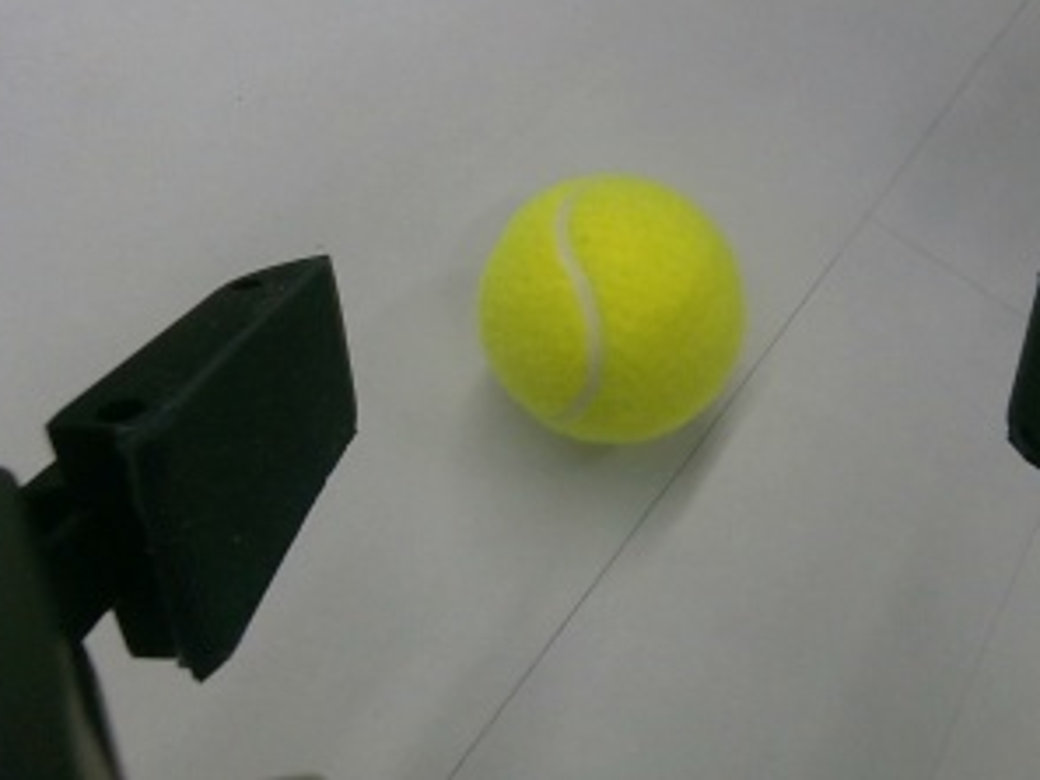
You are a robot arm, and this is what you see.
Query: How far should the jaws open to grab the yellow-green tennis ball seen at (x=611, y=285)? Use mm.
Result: 61
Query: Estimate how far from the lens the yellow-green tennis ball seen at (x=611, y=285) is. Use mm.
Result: 162
